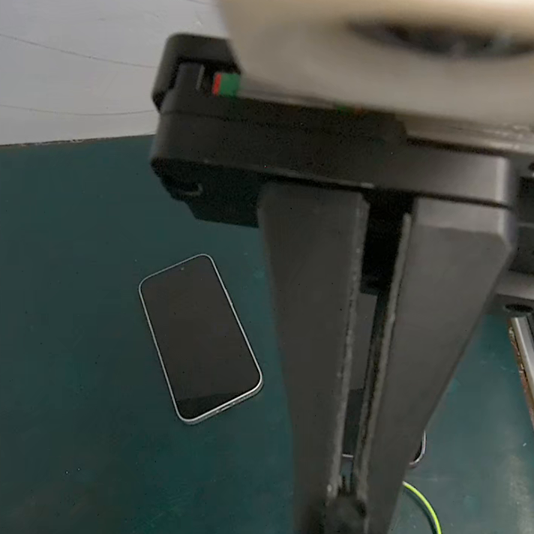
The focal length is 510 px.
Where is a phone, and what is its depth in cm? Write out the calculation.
Pixel: (204, 349)
Edges: (157, 355), (238, 321)
Span in pixels = sqrt((238 - 157)^2 + (355 - 321)^2) = 88 px
Actual span: about 7.2 cm
Depth = focal length * actual span / span in pixels = 510 * 7.2 / 88 = 41.7 cm
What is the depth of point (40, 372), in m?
0.425
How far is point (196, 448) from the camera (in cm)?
38.0
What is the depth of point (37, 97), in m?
0.622
